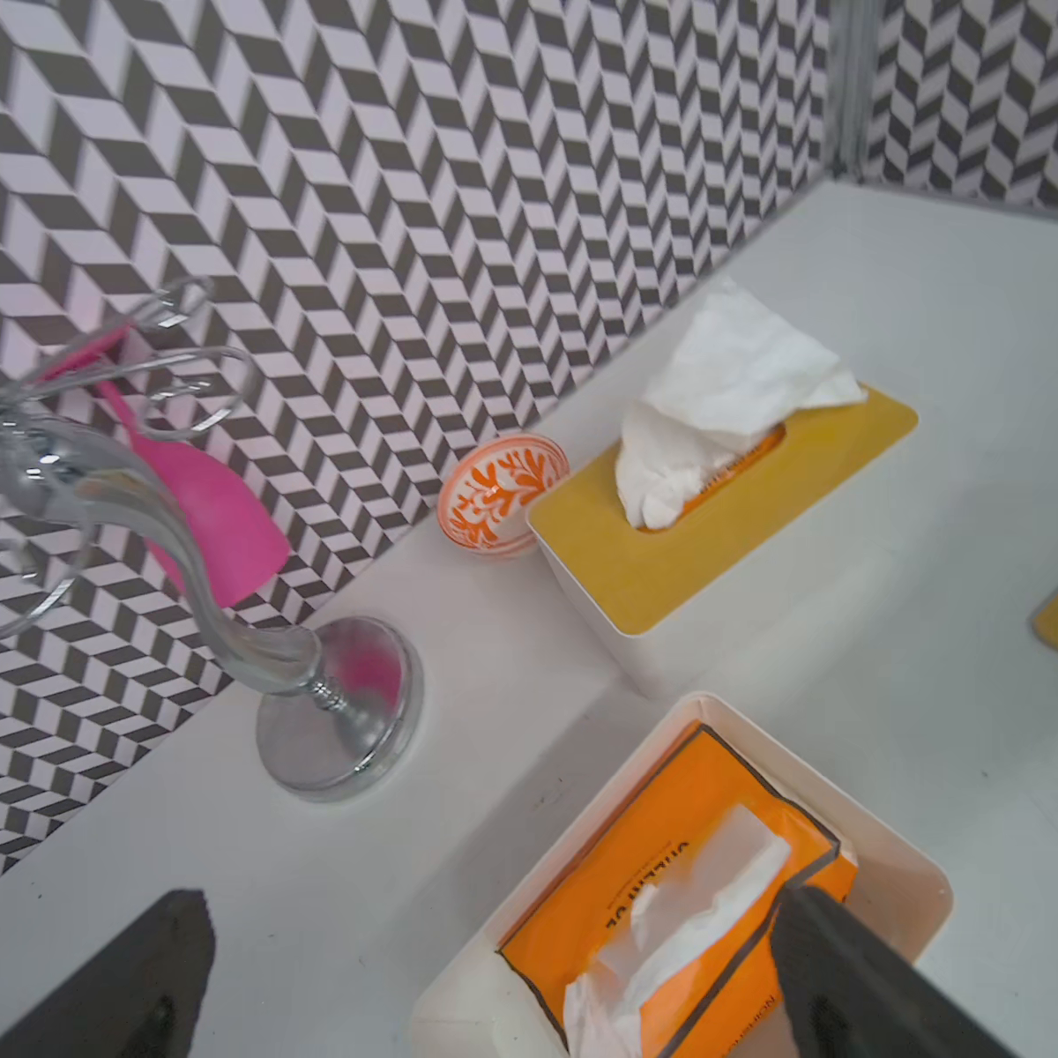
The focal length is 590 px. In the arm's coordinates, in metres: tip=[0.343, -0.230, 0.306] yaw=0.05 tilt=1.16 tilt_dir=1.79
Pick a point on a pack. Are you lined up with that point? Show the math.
Pack: pixel (664, 870)
Spot straight below the gripper: (652, 1004)
Offset right in the picture ≈ 0.015 m
Offset up in the picture ≈ 0.049 m
Picture right, in the arm's axes = (cos(yaw), sin(yaw)) = (cos(0.05), sin(0.05)) = (0.999, 0.050)
Picture up, in the arm's axes = (-sin(yaw), cos(yaw)) = (-0.050, 0.999)
Move = offset right × picture right + offset up × picture up = 0.015 × (0.999, 0.050) + 0.049 × (-0.050, 0.999) = (0.013, 0.050) m
New position = tip + move = (0.343, -0.230) + (0.013, 0.050) = (0.356, -0.180) m
Length of the move = √(0.013² + 0.050²) = 0.052 m
Lined up (within 0.02 m)? 0.052 ≥ 0.02, so no
